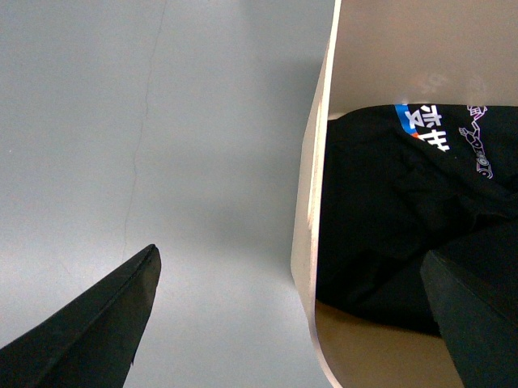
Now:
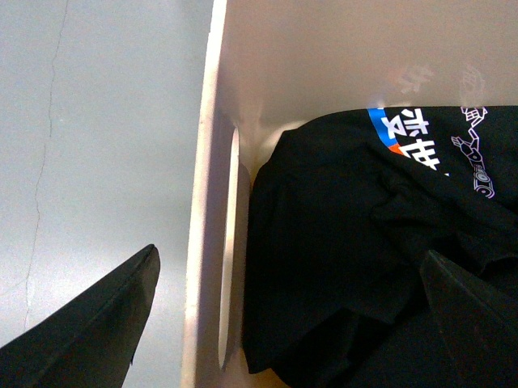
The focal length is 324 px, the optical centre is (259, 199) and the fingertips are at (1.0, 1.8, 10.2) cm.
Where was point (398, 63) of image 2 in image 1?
[421, 71]
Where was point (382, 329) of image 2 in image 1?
[398, 263]
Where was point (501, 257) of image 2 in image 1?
[489, 213]
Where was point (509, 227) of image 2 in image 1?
[502, 198]
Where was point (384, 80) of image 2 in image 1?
[409, 83]
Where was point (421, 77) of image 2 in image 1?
[437, 82]
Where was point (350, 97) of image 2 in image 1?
[381, 95]
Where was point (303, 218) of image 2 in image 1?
[344, 181]
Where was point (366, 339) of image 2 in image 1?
[386, 271]
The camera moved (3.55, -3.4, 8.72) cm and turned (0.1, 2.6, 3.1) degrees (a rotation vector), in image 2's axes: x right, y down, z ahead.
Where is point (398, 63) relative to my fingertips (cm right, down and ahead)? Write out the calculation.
In image 1: (421, 71)
Lens distortion: small
Corrected for the turn = (421, 71) rotated by (-0.1, -2.6, -3.1) degrees = (396, 66)
Disparity in y = 66 − 63 = 3 px, too small to triangulate
Estimated depth ≈ 20.4 cm
Right of the camera ≈ 8.9 cm
Down from the camera ≈ -8.6 cm
From the fingertips = (right, down, depth) − fingertips = (8.9, -8.6, 20.4) − (1.0, 1.8, 10.2) = (7.9, -10.4, 10.2) cm
If I closed now, would that point be between the fingertips? no
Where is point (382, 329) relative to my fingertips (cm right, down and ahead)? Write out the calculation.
In image 1: (398, 263)
Lens distortion: small
Corrected for the turn = (398, 263) rotated by (-0.1, -2.6, -3.1) degrees = (384, 255)
Disparity in y = 255 − 329 = -74 px
Pixels from centre = 255 − 199 = 56 px
Depth = (focal length × move down − pixels from centre × move ahead) ÷ disparity = (324 × (-3.4) − 56 × 8.72) ÷ (-74) = (-1101.6 − 488.32) ÷ (-74) = -1589.92 ÷ (-74) = 21.5 cm
Right of the camera ≈ 8.3 cm
Down from the camera ≈ 8.7 cm
From the fingertips = (right, down, depth) − fingertips = (8.3, 8.7, 21.5) − (1.0, 1.8, 10.2) = (7.3, 6.9, 11.3) cm
If I closed now, would that point be between the fingertips? no
